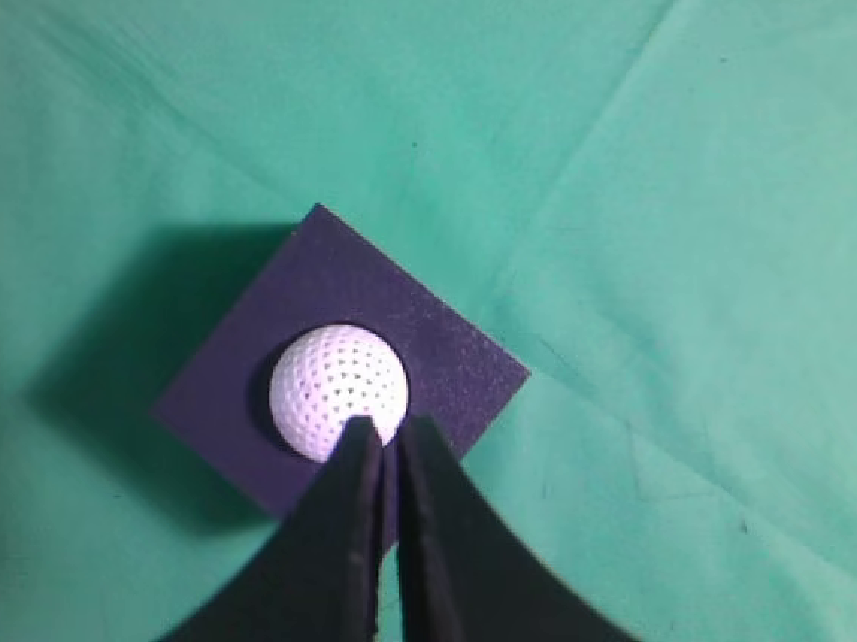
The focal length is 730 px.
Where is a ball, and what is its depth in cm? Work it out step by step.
Position in the image: (338, 391)
Edge pixels: (270, 411), (404, 369)
Size in pixels = sqrt((404 - 270)^2 + (411 - 369)^2) = 140 px
Physical size ≈ 4.1 cm
Depth = focal length * physical size / size in pixels = 730 * 4.1 / 140 = 21.4 cm
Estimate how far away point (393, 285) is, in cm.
22.4
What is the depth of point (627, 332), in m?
0.307
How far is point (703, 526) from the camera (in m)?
0.303
